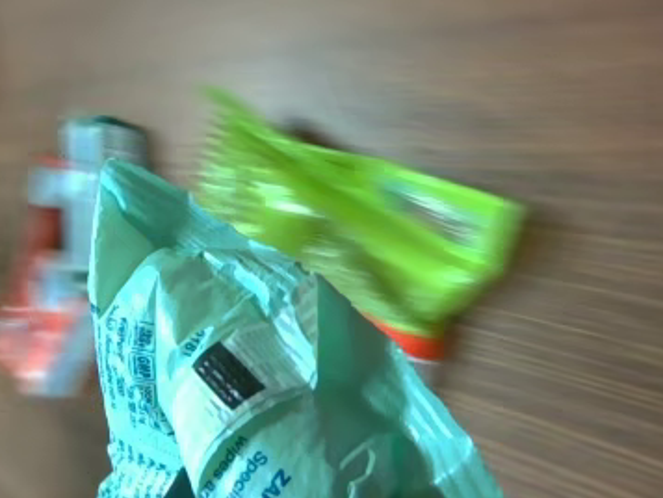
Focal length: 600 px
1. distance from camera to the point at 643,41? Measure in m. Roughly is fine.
0.21m.
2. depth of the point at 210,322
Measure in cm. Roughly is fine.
9cm.
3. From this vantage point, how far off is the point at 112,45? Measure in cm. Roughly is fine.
38cm.
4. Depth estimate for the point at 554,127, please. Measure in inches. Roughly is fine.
9in.
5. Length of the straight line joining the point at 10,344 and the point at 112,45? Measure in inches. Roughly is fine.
8in.
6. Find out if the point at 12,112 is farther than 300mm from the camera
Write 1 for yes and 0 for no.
1
